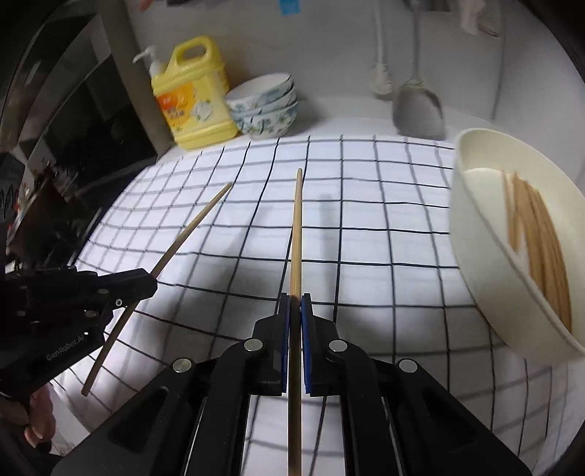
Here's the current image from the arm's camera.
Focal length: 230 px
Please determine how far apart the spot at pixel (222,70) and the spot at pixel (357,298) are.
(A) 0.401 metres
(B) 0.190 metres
A
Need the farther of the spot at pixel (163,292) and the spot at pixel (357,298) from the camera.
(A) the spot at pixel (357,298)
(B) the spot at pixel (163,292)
B
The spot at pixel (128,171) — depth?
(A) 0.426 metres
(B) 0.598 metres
A
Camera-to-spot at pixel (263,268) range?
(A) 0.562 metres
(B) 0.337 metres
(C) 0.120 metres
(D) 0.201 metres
D
